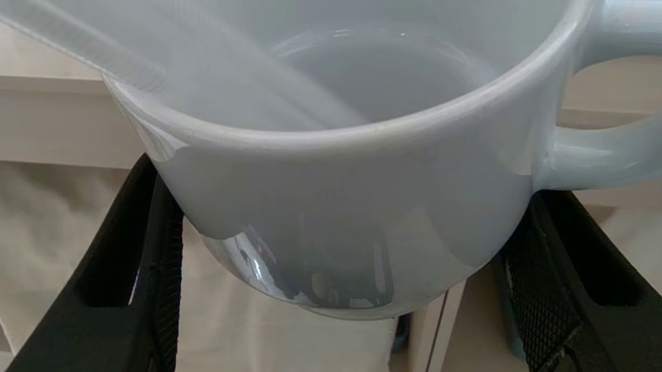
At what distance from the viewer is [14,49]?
1.566 feet

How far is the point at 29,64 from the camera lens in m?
0.454

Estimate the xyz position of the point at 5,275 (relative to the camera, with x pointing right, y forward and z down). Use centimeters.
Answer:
(-50.4, 76.3, 13.9)

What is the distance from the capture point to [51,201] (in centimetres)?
76.6

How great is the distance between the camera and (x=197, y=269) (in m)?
0.715

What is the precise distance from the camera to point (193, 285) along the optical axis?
0.731 metres

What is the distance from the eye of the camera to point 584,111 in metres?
0.411

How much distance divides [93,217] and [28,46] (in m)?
0.326

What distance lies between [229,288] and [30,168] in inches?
14.75

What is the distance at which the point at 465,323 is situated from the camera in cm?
83.6

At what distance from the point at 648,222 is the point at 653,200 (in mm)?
172

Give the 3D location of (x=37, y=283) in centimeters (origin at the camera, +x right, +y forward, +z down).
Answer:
(-45.6, 76.7, 15.1)

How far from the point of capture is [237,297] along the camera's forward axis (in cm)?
71.7

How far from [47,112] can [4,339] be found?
0.519 meters

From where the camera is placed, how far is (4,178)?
0.778 m

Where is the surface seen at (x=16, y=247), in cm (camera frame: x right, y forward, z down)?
(-48.4, 75.8, 9.4)

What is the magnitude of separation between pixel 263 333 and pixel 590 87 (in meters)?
0.515

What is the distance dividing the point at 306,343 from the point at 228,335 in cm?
11.4
